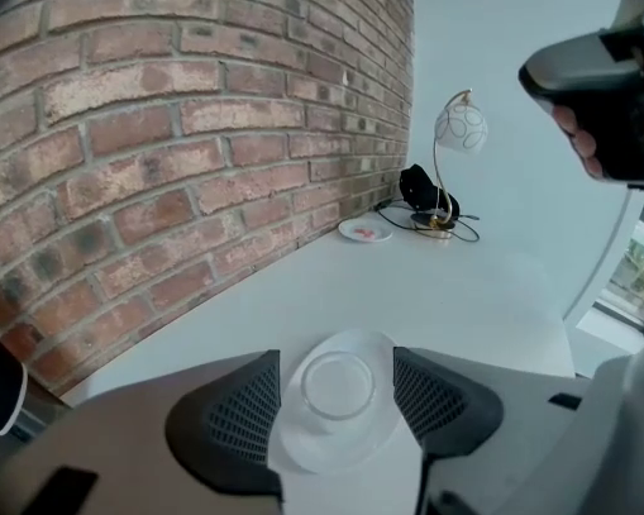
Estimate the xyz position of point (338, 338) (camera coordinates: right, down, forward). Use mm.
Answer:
(21, 108, 242)

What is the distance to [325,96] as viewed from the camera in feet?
1.152

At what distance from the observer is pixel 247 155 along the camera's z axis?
0.288 metres

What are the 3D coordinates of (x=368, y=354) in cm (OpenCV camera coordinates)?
(5.8, 12.5, 22.3)

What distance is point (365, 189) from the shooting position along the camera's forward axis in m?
0.613

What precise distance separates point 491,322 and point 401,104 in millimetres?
816

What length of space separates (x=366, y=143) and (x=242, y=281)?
20.46 inches

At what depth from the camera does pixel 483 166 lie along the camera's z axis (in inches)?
23.41

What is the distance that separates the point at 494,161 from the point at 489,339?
77.1 centimetres

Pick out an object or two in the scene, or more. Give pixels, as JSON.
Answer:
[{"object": "small clear cup", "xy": [338, 384]}, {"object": "white dish", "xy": [330, 447]}]

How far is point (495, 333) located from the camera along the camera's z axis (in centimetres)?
22.5

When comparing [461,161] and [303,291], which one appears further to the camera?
[461,161]

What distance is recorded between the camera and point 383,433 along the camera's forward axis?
14.3cm

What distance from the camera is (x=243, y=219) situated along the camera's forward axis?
12.89 inches

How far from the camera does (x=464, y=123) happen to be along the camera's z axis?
304mm

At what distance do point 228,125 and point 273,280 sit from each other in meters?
0.276

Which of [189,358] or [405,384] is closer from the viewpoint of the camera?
[405,384]

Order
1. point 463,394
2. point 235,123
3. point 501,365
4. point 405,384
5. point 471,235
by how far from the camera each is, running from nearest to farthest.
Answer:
1. point 463,394
2. point 405,384
3. point 501,365
4. point 235,123
5. point 471,235
